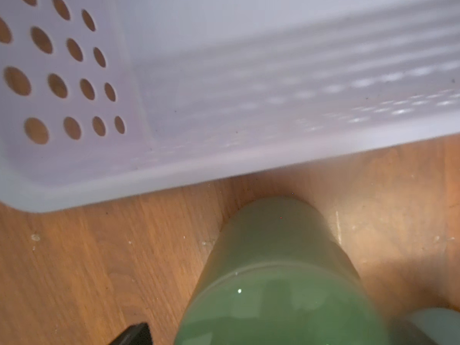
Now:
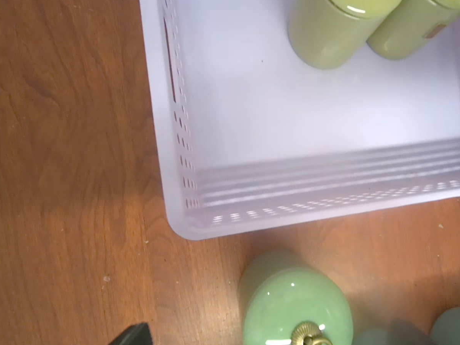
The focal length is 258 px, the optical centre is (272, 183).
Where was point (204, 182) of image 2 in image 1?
[141, 88]
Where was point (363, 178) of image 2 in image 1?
[441, 60]
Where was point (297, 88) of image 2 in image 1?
out of view
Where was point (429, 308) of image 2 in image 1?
out of view
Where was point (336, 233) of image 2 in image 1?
[378, 167]
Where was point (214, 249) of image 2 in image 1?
[175, 196]
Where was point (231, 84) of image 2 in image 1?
out of view
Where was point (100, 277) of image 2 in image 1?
[25, 236]
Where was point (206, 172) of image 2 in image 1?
[142, 68]
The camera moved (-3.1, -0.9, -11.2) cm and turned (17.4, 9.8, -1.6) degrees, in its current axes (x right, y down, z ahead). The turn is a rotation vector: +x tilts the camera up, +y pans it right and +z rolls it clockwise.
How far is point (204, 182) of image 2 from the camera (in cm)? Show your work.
In image 1: (141, 88)
Lens distortion: small, but non-square pixels can throw off triangulation
Estimated depth: about 25.3 cm
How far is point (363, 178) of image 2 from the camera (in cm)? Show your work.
In image 1: (441, 60)
Lens distortion: small, but non-square pixels can throw off triangulation
Estimated depth: about 28.1 cm
